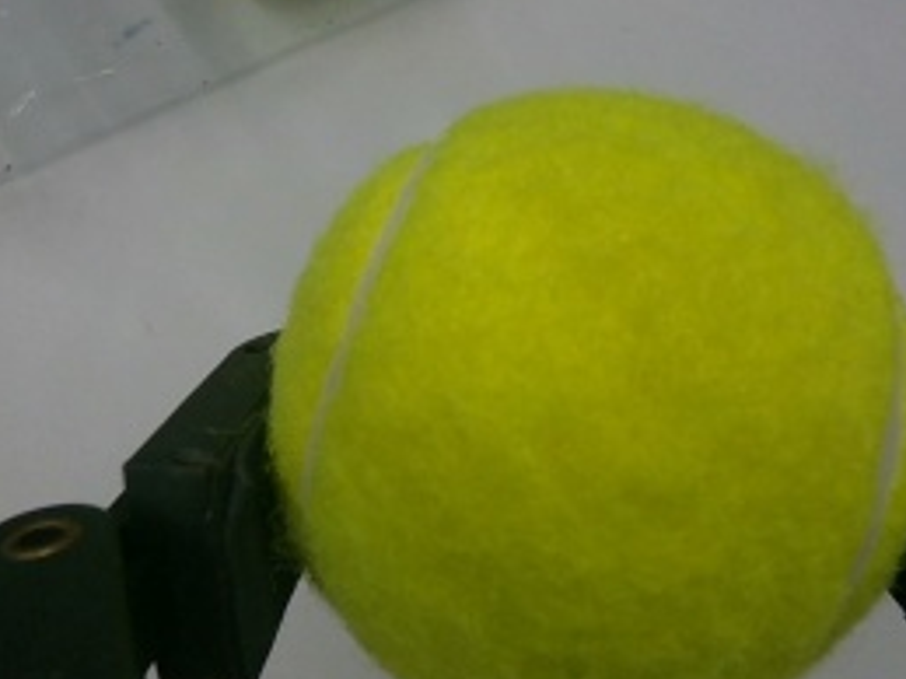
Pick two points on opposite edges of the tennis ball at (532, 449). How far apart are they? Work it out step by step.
Actual span ~ 5.8 cm
Opposite edges: (309, 561), (885, 273)
Apparent span = sqrt((885 - 309)**2 + (561 - 273)**2) = 644 px
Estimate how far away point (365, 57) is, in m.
0.26
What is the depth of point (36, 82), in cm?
24.4
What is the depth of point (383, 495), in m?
0.06
